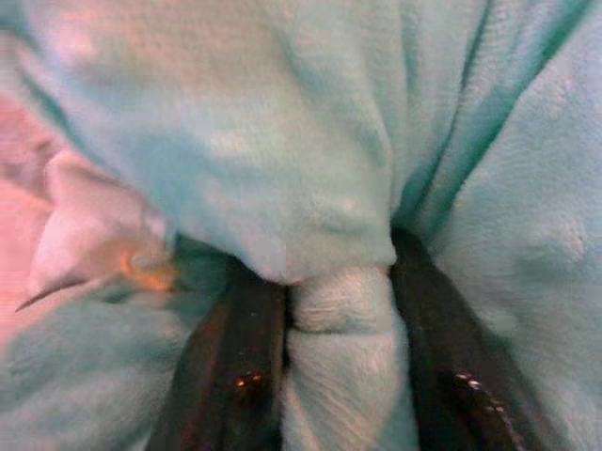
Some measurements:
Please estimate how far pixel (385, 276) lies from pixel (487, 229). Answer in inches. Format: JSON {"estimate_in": 0.9}
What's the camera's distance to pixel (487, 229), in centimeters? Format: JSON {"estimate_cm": 7.7}
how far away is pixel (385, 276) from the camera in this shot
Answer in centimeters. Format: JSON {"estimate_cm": 7.5}
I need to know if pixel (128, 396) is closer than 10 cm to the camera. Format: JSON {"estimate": true}
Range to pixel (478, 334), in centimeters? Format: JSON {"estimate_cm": 6.5}
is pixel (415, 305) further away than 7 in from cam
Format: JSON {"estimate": false}
